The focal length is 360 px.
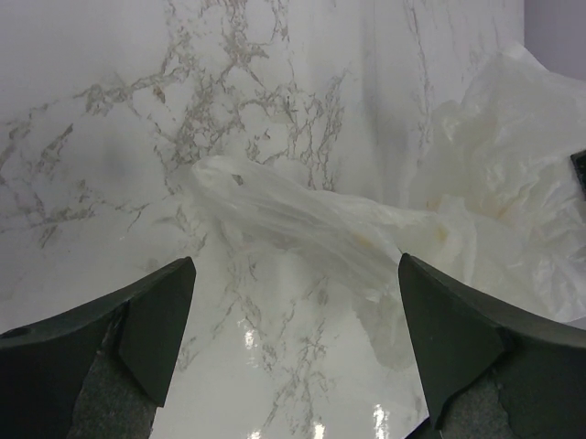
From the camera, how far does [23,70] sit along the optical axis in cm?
14.5

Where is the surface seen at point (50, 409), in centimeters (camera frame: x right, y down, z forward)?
(-4.6, 3.5, 6.6)

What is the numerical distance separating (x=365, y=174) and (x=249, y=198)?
0.448ft

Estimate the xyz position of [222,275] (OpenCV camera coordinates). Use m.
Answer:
(-0.044, 0.032, 0.212)

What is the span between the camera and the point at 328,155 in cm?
27.8

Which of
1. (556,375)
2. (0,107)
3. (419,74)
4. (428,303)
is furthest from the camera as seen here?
(419,74)

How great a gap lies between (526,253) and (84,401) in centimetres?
22.3

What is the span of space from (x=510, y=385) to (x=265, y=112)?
20.3 centimetres

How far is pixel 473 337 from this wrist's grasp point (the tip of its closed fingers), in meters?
0.08

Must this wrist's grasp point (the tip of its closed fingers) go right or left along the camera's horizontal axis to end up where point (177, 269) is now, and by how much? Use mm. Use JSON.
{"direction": "left", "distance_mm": 42}

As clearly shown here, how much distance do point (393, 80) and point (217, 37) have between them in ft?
0.65

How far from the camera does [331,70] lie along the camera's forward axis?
0.28 meters

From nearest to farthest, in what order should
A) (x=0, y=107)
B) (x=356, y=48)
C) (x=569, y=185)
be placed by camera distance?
(x=0, y=107) < (x=569, y=185) < (x=356, y=48)

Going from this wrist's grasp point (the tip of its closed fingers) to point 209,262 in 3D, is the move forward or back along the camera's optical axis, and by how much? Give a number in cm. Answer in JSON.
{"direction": "forward", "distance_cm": 5.6}

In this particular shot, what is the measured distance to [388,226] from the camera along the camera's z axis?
0.21m

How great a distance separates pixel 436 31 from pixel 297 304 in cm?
35.9

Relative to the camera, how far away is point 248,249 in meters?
0.23

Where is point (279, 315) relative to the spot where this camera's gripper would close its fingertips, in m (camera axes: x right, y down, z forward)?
(-0.011, 0.045, 0.094)

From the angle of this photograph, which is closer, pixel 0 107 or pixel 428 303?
pixel 428 303

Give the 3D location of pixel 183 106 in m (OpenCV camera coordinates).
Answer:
(-0.062, -0.062, 0.194)

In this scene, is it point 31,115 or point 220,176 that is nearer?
point 31,115

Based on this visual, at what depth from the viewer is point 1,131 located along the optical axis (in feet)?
0.46

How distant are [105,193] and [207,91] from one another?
0.08 metres

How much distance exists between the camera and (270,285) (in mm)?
238

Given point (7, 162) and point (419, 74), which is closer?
point (7, 162)

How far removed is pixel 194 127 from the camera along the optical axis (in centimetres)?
19.8

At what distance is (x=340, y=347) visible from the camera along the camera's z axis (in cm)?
28.9
